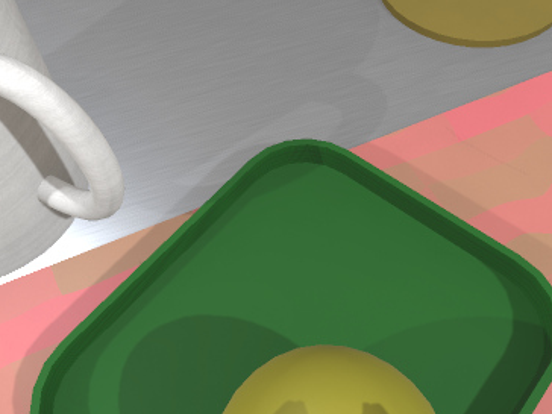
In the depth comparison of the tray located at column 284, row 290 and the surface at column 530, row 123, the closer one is the tray located at column 284, row 290.
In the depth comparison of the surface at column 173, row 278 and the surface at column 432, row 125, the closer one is the surface at column 173, row 278.
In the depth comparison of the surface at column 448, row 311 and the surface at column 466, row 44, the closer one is the surface at column 448, row 311.
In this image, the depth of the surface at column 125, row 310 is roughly 19.1 centimetres.
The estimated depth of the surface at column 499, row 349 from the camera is 18.4 centimetres.
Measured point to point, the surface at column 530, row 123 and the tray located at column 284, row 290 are 12.1 centimetres apart.
